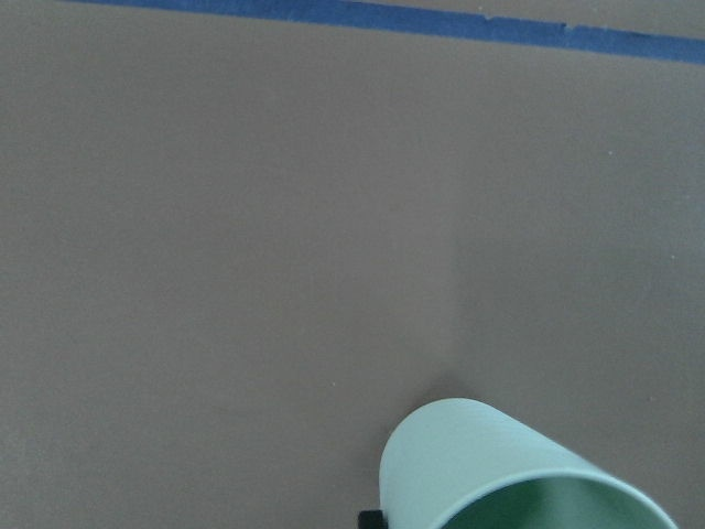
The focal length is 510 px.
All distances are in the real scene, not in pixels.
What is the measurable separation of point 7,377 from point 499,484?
177 millimetres

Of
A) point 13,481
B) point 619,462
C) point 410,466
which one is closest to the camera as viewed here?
point 410,466

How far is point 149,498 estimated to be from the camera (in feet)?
0.646

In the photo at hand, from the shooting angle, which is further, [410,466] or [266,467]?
[266,467]

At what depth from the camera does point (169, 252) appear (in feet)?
0.630

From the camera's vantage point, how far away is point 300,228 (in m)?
0.196

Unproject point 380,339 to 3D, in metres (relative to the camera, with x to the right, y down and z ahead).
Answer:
(0.011, 0.028, 0.201)

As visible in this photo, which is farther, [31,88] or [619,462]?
[619,462]

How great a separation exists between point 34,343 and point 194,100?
10.8 centimetres

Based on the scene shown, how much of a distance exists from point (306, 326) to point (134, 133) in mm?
96

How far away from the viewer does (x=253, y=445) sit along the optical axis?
199mm

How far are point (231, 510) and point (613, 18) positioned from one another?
0.245 metres

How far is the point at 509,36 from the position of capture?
0.198 metres

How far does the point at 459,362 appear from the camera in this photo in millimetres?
204

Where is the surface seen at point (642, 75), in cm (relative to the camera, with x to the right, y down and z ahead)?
(11.6, -7.7, 20.4)

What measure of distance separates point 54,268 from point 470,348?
0.528 feet

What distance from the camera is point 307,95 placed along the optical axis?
0.193m

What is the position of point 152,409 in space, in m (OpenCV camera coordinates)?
(-0.076, 0.054, 0.195)

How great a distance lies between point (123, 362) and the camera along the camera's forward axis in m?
0.193

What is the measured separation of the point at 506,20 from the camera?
0.198 meters

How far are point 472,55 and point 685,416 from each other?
6.79 inches

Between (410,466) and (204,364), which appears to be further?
(204,364)

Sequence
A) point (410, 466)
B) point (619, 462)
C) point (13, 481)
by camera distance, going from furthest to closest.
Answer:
point (619, 462) > point (13, 481) > point (410, 466)
